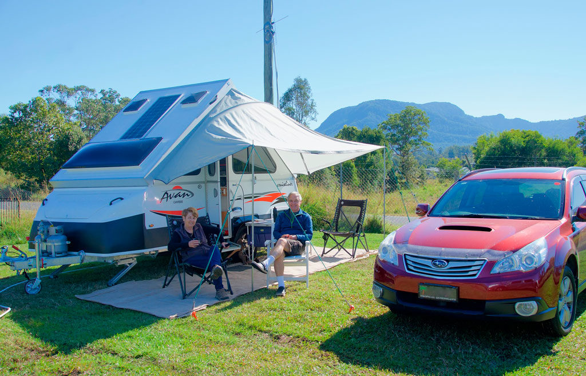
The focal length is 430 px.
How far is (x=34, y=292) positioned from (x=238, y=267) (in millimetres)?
3061

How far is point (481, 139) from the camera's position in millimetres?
28688

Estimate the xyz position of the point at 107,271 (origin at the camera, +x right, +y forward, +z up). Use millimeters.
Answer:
(-3137, 7348, -1416)

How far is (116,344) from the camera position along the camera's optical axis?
4.08 m

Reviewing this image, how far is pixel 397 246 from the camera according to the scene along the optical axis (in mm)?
4145

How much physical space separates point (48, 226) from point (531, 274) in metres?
5.87

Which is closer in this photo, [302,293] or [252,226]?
[302,293]

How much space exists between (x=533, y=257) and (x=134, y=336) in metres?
3.73

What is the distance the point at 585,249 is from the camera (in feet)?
14.5

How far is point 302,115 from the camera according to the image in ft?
185

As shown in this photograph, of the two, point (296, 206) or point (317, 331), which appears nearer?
point (317, 331)

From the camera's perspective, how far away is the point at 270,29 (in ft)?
36.7

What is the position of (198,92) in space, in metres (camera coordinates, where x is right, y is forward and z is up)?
(-1.65, 7.54, 1.65)

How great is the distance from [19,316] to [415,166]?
26855mm

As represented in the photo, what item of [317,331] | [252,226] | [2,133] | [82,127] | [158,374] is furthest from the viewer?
[82,127]

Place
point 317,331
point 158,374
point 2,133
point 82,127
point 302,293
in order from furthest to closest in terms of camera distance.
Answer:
point 82,127, point 2,133, point 302,293, point 317,331, point 158,374

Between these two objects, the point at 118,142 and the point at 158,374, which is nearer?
the point at 158,374

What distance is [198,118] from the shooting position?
22.4 feet

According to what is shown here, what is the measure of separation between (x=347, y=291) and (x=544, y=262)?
264 centimetres

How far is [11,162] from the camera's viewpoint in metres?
25.8

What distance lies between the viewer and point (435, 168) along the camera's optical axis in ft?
126

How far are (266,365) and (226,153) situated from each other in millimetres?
3089

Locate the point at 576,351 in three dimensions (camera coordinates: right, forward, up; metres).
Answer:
(2.37, 3.62, -1.37)
